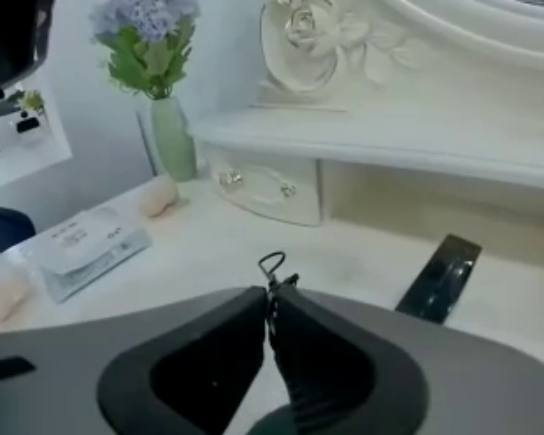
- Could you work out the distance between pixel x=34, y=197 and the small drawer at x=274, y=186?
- 32.4 in.
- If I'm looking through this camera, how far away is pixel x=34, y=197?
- 25.7 in.
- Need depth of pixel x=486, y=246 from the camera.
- 7.4 in.
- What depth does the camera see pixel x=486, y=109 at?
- 7.1 in.
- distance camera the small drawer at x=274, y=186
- 9.8 in.
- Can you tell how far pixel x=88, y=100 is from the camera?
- 25.9 in.
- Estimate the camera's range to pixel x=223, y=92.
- 17.4 in.
